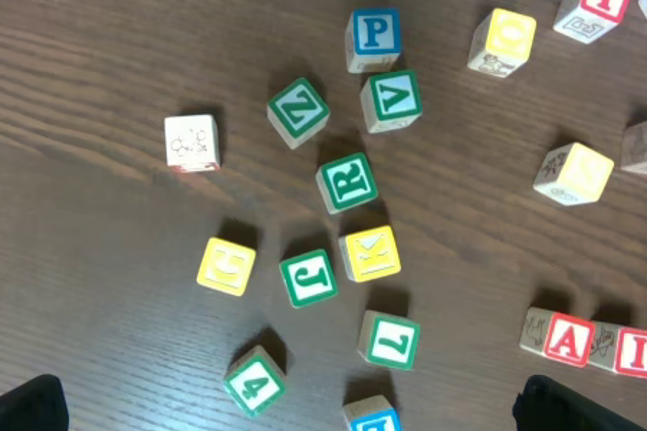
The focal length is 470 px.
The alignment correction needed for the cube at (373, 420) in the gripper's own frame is 2 inches to the right and 6 inches down.
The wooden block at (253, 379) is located 8 inches from the end effector's fingertips.
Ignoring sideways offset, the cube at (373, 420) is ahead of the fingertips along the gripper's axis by 6 inches.
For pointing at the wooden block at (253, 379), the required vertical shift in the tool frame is down.
